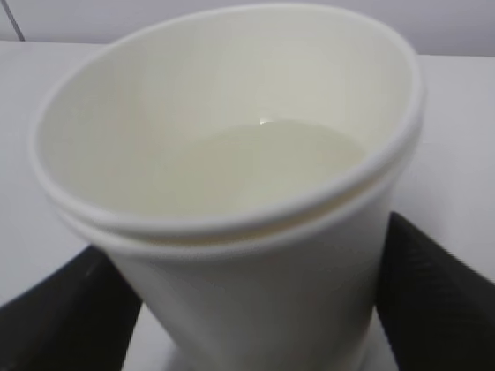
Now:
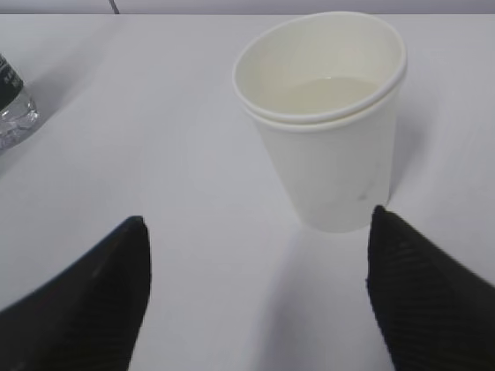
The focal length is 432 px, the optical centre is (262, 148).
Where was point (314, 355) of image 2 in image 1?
out of view
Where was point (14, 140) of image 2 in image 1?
out of view
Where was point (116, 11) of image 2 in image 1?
[21, 38]
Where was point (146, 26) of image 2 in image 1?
[47, 55]
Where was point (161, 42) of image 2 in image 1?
[57, 77]
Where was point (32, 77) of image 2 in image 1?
out of view
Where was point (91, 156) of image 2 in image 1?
out of view
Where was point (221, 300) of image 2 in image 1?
out of view
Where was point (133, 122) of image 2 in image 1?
out of view
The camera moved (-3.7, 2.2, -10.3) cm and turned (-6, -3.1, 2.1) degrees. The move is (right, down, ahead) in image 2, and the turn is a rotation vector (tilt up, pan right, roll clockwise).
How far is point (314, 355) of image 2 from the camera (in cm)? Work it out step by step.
Match in image 1: out of view, so can't triangulate
Estimated depth ~ 18.5 cm
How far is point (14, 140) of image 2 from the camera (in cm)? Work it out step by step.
Match in image 1: out of view, so can't triangulate
Estimated depth ~ 35.4 cm
